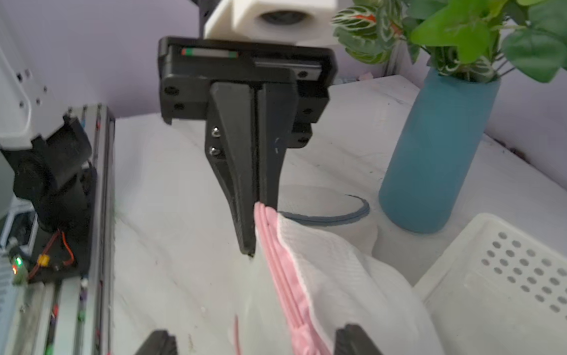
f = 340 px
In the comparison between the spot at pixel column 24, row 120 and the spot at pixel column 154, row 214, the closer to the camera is the spot at pixel column 24, row 120.
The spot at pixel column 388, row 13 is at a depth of thirty-three centimetres.
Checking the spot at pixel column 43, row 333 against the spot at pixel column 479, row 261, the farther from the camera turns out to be the spot at pixel column 479, row 261.
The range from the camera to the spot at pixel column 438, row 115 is forty centimetres.
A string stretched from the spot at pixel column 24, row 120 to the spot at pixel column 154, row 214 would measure twenty-one centimetres.
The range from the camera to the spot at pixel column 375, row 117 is seventy-three centimetres.
